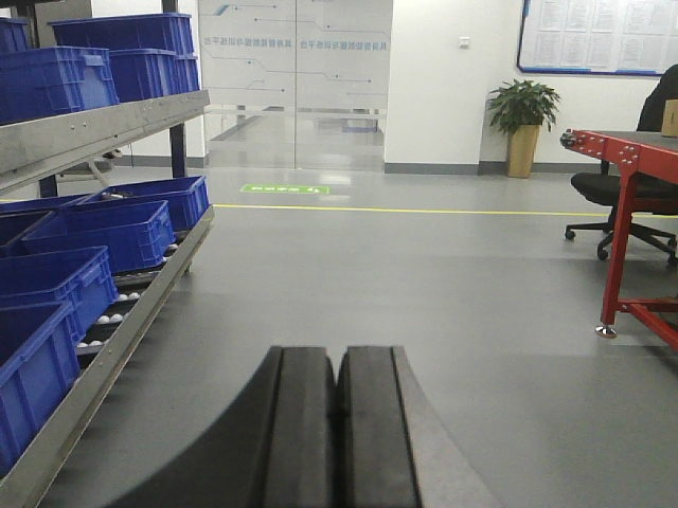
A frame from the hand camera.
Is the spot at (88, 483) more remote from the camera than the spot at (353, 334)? No
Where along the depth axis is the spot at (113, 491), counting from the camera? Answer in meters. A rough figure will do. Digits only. 1.3
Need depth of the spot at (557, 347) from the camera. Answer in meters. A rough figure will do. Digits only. 2.0
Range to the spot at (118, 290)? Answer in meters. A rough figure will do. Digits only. 1.6
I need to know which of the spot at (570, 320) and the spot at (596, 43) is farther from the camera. spot at (596, 43)
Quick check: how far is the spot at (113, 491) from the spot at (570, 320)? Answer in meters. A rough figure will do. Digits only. 1.8
